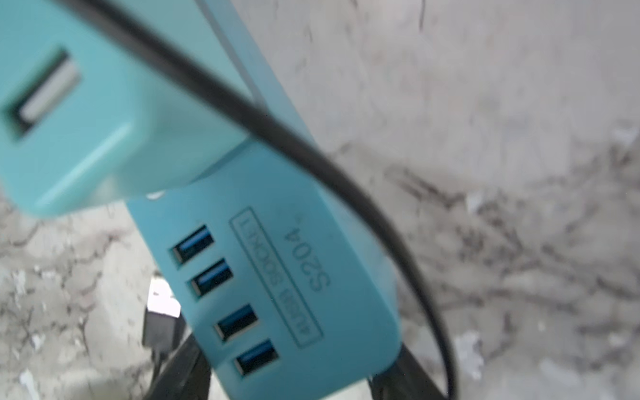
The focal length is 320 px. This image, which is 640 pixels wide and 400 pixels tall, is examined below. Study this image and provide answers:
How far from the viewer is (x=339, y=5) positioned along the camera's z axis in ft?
0.32

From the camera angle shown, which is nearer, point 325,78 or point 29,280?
point 325,78

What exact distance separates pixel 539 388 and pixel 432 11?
0.11 m

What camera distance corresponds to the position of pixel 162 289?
12.1 centimetres

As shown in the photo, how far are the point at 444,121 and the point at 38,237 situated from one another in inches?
6.52

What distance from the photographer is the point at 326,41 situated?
0.327 ft

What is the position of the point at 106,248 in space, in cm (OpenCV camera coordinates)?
(-8.7, 1.8, 12.3)

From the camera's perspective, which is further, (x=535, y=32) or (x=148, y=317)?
(x=148, y=317)

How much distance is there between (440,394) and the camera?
0.258ft

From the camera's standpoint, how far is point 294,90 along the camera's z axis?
10.3 centimetres

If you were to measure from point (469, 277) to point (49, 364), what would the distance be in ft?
0.57

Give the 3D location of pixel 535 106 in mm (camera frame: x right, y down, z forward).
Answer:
(59, -25, 95)

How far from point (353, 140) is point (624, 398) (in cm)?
9.8

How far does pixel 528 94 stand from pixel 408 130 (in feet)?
0.11

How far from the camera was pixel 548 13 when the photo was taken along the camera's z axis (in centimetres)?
9.1

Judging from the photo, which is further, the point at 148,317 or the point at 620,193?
the point at 148,317

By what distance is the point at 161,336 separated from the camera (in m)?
0.12

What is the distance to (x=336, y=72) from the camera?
0.10 m

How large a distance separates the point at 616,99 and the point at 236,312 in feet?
0.36

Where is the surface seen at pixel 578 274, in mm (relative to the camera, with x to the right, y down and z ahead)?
(70, 18, 100)

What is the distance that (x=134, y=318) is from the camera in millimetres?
125
